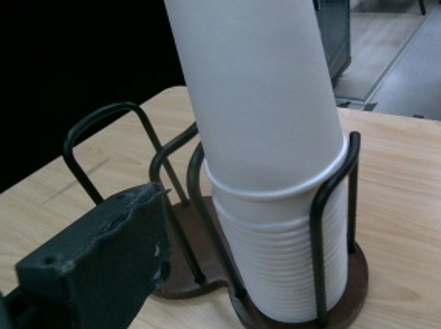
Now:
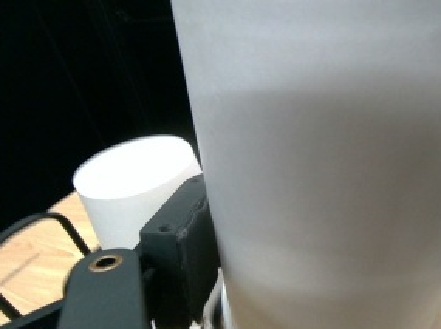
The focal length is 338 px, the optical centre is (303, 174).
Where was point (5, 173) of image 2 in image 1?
[72, 93]
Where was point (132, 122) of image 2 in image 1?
hidden
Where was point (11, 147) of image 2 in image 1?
[77, 67]
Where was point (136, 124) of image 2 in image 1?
hidden
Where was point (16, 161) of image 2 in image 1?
[81, 82]
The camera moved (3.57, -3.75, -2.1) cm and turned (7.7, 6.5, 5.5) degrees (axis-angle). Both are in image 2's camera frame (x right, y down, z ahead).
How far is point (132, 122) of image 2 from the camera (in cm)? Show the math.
Match in image 1: hidden, so can't triangulate
Estimated depth ≈ 133.0 cm
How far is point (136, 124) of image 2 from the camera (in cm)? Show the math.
Match in image 1: hidden, so can't triangulate
Estimated depth ≈ 134.4 cm
